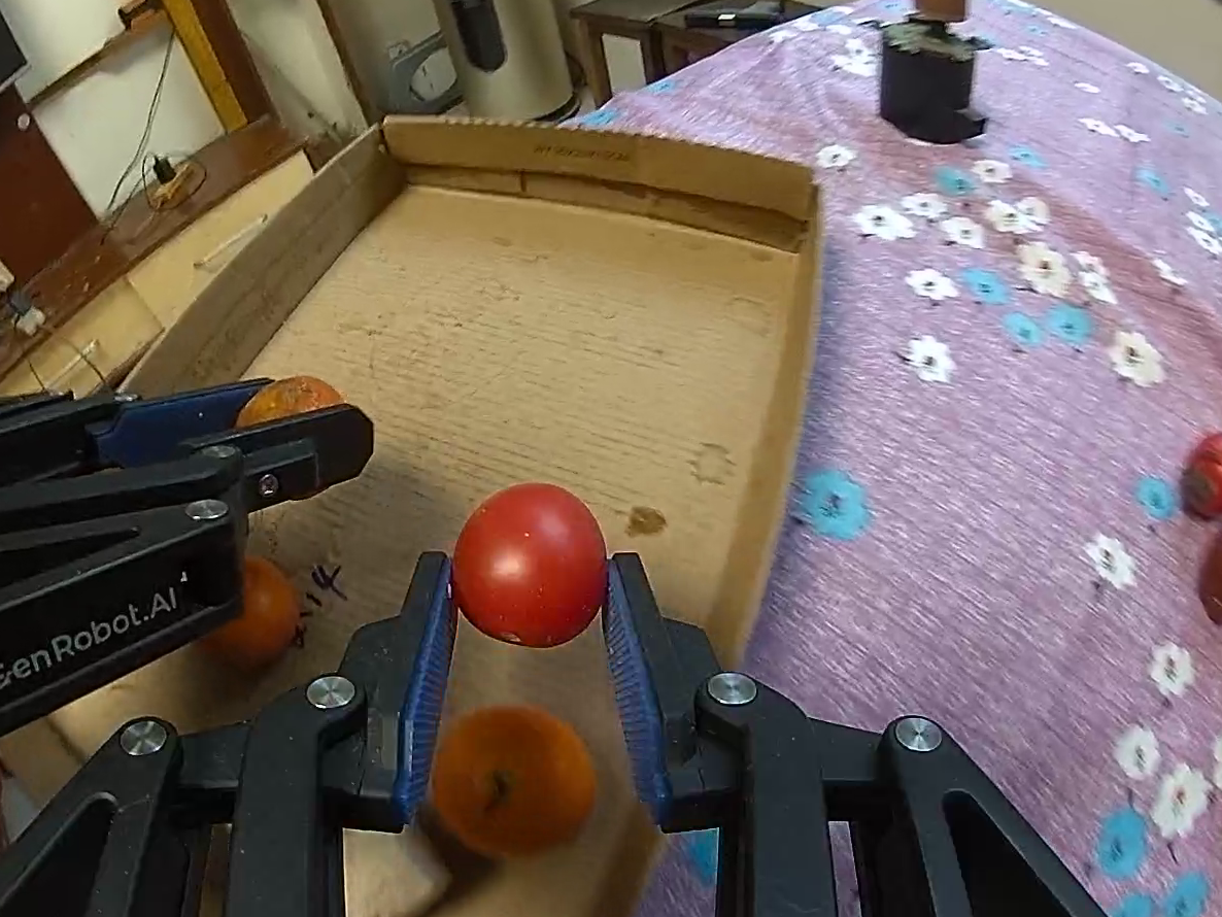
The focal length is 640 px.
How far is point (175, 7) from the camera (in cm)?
132.7
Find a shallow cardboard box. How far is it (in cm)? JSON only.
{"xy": [590, 314], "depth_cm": 22.9}
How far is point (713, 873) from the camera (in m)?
0.117
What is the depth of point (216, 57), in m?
1.493
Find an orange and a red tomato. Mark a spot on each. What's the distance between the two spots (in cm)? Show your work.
Orange: pixel (510, 770), depth: about 11.5 cm
Red tomato: pixel (528, 570), depth: about 10.8 cm
Difference across the image: about 4.6 cm
Depth difference = 11.5 - 10.8 = 0.7 cm
Straight-line distance = sqrt(difference across the image^2 + depth difference^2) = sqrt(4.6^2 + 0.7^2) = 4.7 cm
